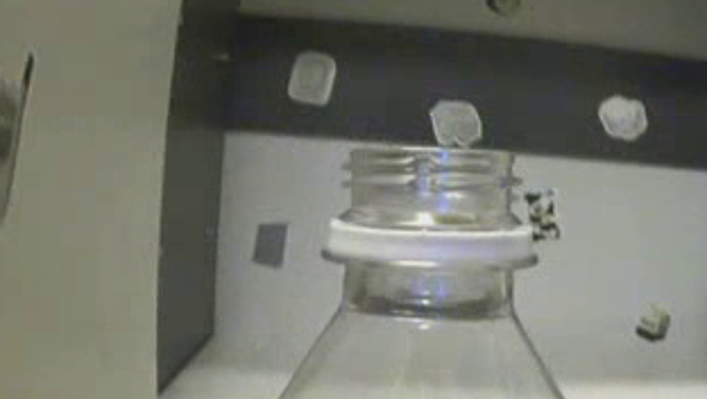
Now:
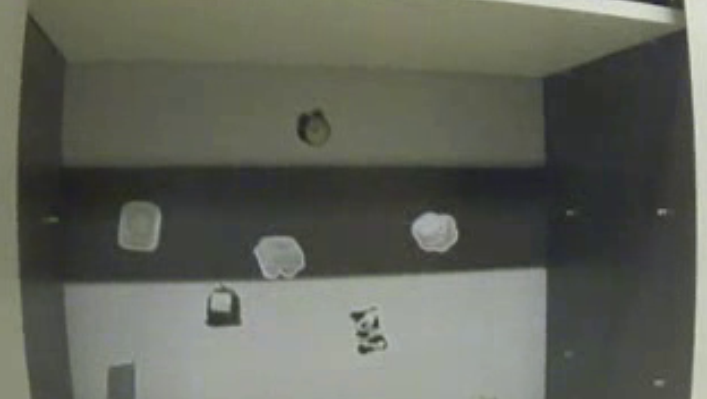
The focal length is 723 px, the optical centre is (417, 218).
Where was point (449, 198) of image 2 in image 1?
[640, 85]
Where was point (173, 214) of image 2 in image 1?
[349, 69]
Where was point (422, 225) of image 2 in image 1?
[610, 109]
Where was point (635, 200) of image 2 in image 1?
out of view
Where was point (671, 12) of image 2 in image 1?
out of view
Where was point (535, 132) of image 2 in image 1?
out of view
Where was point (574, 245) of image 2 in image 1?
out of view
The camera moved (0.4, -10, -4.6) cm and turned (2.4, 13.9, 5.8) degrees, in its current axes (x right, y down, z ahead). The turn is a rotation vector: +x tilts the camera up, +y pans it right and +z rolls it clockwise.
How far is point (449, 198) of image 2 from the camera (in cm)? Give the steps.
In image 1: (640, 85)
Lens distortion: too large to triangulate
Depth ≈ 71.9 cm
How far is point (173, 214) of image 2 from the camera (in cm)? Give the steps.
In image 1: (349, 69)
Lens distortion: too large to triangulate
Depth ≈ 63.2 cm
